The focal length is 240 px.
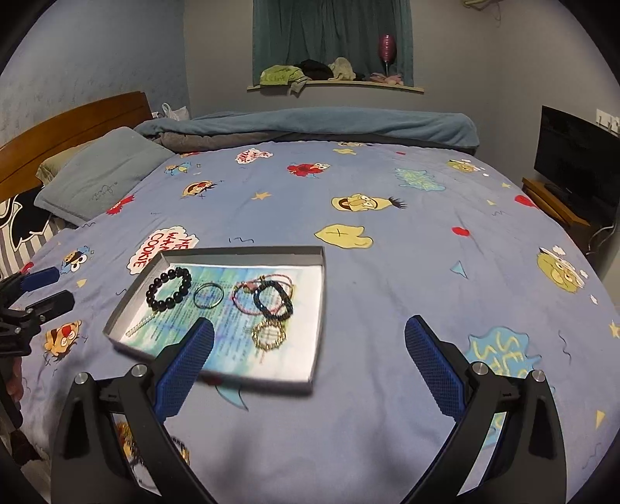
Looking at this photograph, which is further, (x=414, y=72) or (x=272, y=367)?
(x=414, y=72)

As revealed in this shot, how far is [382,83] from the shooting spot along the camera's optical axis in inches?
66.60

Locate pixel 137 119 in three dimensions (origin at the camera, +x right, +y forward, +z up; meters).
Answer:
(-1.207, 1.173, 0.960)

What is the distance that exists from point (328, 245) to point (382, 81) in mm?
2305

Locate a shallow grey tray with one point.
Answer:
(316, 310)

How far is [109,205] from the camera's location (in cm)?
61.0

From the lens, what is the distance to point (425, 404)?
0.173 meters

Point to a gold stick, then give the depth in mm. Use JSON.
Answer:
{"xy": [142, 324], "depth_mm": 279}

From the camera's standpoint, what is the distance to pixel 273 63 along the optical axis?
1.790m

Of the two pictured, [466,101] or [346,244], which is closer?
[346,244]

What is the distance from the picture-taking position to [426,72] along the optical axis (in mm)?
1471

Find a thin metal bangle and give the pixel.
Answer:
(208, 296)

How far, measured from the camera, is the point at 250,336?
0.263 m

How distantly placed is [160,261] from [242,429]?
319 mm

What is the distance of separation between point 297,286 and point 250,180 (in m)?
0.471

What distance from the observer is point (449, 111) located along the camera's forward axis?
165.3cm

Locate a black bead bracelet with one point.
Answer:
[169, 289]

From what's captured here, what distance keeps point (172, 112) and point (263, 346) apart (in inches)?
83.72

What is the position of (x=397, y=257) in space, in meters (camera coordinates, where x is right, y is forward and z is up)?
(0.139, 0.348, -0.005)

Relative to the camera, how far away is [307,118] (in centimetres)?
98.1

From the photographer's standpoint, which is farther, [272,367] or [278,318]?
[278,318]
